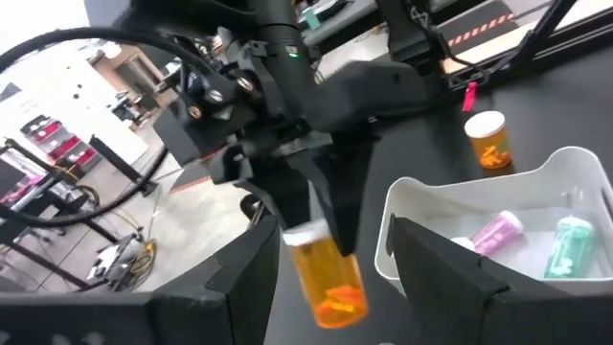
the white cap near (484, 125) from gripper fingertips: 14.3 inches
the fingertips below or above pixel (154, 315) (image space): above
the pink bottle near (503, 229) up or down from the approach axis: down
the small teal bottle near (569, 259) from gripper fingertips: 11.5 inches
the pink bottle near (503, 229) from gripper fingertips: 11.7 inches
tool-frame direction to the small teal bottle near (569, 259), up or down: down
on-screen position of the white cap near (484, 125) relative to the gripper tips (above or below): above
